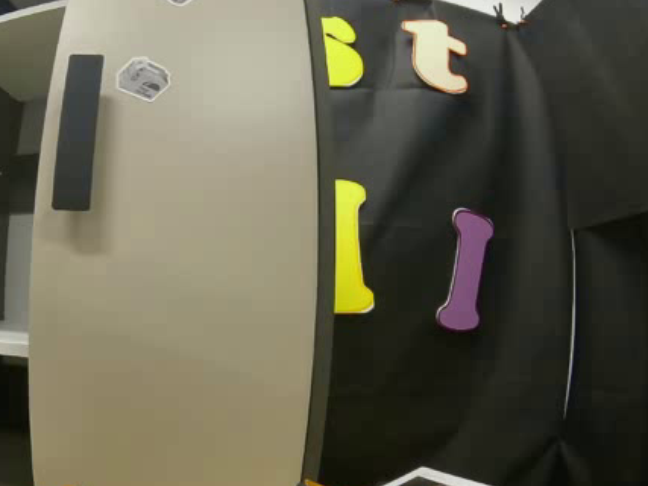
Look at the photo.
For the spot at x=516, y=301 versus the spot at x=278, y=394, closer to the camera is the spot at x=278, y=394.
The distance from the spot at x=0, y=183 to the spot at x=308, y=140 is 625 mm.
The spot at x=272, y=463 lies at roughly 330 mm from the camera.
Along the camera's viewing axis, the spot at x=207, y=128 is 357 mm out.
